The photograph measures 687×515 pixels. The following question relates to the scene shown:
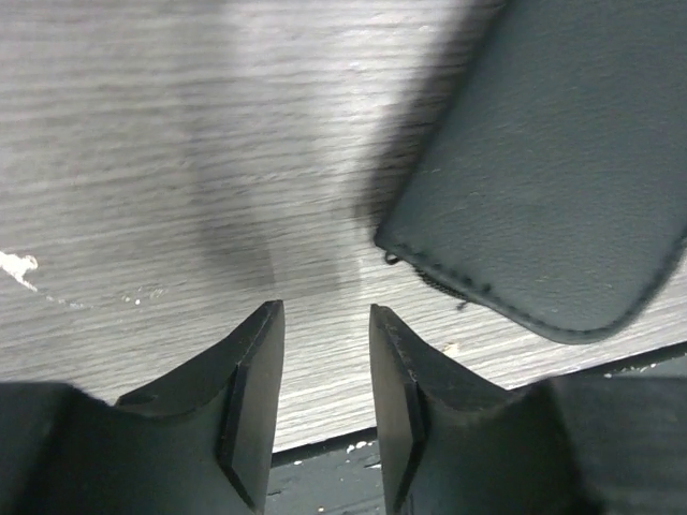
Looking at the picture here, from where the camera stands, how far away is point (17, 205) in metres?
0.120

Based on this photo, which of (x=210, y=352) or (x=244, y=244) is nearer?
(x=210, y=352)

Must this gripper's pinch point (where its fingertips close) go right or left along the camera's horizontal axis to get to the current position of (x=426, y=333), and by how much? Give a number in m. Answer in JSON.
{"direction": "right", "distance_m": 0.040}

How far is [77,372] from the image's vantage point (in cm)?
14.6

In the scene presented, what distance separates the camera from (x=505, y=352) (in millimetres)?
209

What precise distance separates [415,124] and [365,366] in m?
0.094

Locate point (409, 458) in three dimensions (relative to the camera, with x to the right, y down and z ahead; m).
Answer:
(0.011, 0.035, 0.080)

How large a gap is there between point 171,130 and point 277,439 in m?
0.126

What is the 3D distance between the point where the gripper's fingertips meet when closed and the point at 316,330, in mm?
22

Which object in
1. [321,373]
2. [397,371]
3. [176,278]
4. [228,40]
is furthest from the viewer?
[321,373]

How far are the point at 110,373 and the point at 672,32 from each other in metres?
0.198

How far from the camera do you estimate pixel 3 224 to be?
12.1cm

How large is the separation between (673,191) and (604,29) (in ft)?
0.172

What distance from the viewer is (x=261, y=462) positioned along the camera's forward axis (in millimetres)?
113

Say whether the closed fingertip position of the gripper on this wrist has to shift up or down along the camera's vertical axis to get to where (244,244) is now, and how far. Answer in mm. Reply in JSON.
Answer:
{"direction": "up", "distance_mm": 23}

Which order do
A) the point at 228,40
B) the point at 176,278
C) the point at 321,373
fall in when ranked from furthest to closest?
the point at 321,373 → the point at 176,278 → the point at 228,40

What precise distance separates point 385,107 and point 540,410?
0.389ft

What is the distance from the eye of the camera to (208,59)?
0.395 feet

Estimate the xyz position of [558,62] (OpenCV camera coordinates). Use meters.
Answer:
(0.060, -0.054, 0.130)

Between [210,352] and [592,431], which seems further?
[210,352]

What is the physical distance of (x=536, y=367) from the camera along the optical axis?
22.1 centimetres

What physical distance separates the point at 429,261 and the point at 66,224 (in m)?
0.104

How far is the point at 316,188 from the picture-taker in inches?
5.74

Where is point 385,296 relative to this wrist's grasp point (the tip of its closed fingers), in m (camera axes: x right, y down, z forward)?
(0.022, -0.004, 0.024)

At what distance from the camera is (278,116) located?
132mm

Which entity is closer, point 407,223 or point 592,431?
point 592,431

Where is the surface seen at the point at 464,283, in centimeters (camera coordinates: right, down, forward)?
(3.7, 0.8, 14.2)
